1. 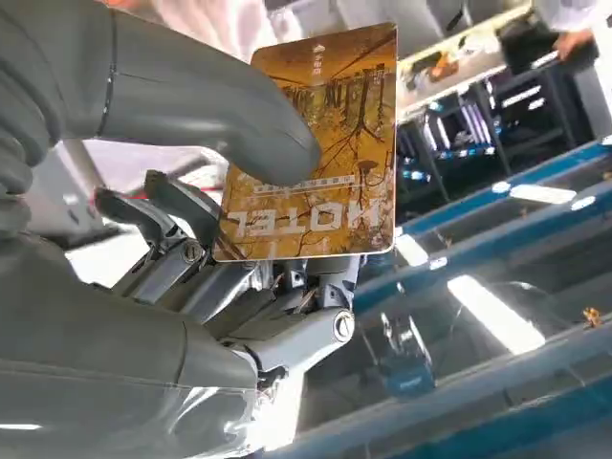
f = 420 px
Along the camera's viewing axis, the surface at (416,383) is 2.04 m out.
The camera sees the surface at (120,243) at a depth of 1.35 m.
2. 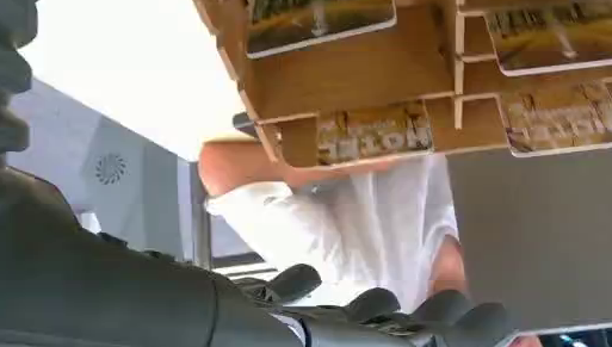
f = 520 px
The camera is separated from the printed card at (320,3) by 0.20 m.
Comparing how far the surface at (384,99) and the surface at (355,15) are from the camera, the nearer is the surface at (355,15).
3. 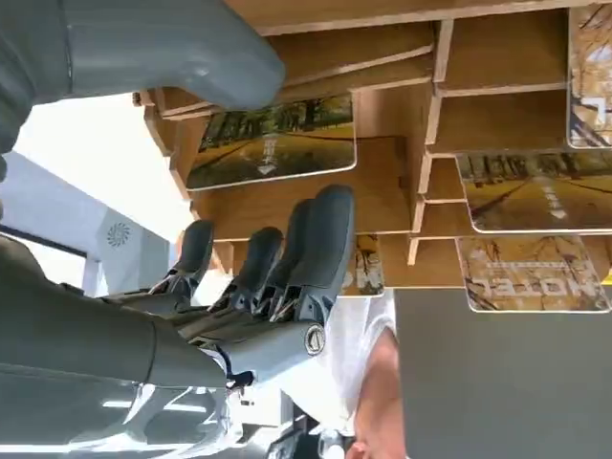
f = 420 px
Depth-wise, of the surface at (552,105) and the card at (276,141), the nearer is the card at (276,141).
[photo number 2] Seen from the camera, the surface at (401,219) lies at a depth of 0.70 m.
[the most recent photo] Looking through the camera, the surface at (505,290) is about 0.18 m away.
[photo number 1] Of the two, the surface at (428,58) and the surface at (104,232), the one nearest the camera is the surface at (104,232).
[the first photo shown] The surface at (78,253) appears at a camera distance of 1.21 m.
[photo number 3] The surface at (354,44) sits 0.14 m from the camera.
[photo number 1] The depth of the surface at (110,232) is 1.37 m.
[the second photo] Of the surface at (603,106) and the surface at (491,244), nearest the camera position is the surface at (603,106).
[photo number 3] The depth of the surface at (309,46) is 0.15 m.
